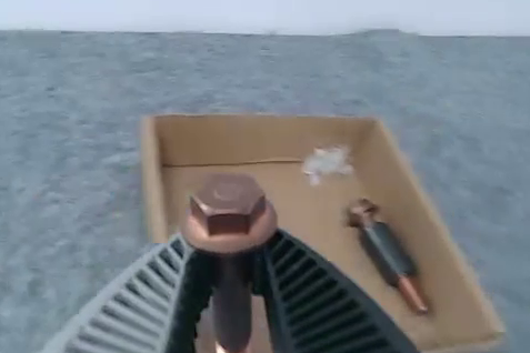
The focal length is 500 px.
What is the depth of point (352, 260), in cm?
29.4
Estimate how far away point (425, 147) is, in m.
0.385
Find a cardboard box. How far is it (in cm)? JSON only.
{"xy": [183, 147], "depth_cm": 30.4}
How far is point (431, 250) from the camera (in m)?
0.278
